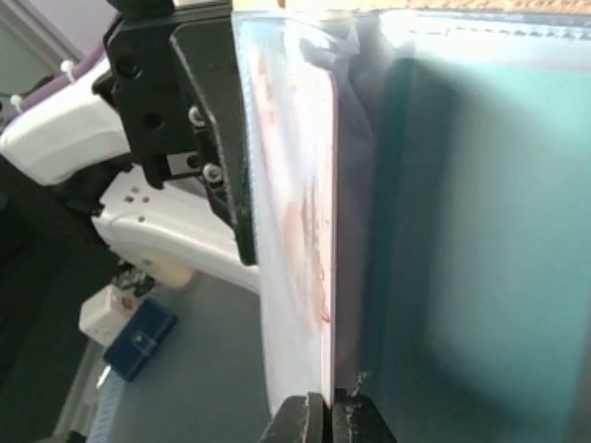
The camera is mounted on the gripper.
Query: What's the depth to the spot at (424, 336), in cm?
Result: 10.6
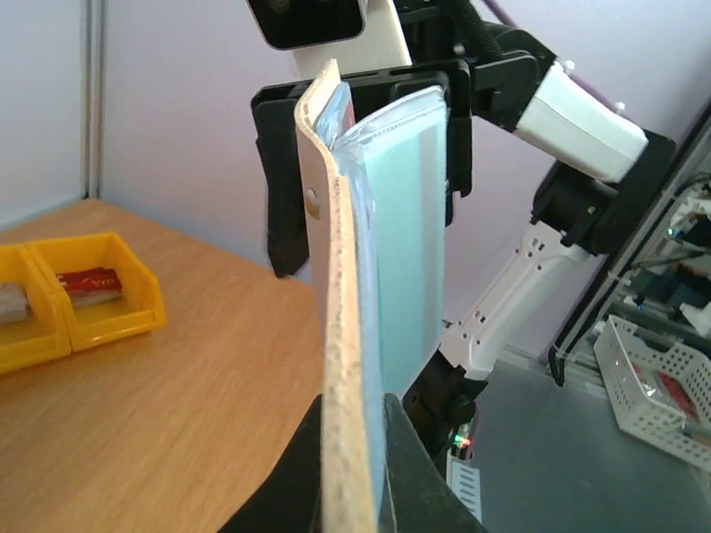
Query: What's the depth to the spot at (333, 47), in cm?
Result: 18.2
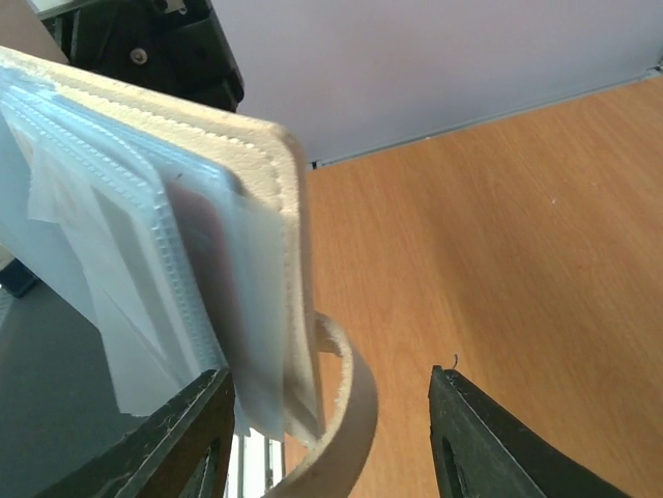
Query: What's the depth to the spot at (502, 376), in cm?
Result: 42.1
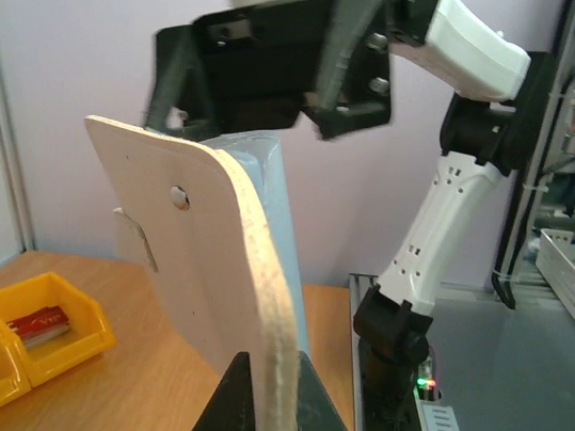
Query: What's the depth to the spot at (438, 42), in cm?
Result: 36.1
